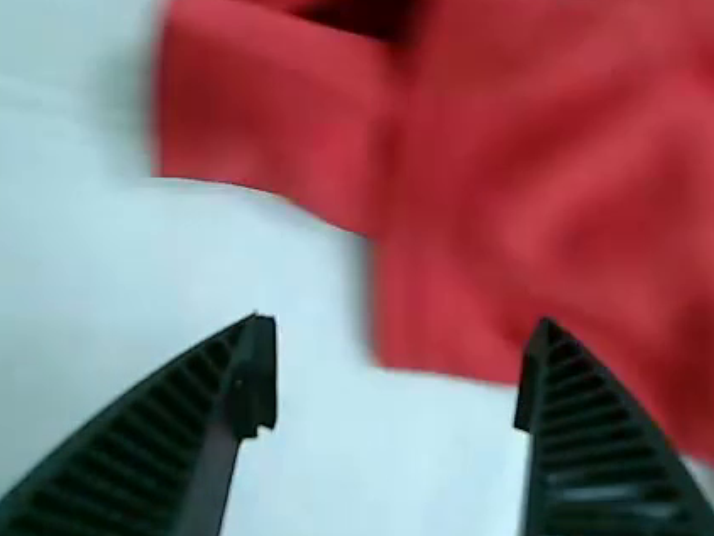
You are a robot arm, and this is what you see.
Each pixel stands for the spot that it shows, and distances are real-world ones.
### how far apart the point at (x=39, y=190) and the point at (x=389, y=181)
0.104m

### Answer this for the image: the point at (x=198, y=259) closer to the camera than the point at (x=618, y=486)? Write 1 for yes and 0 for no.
0

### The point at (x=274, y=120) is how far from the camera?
0.211m

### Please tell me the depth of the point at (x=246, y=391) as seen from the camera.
0.119m

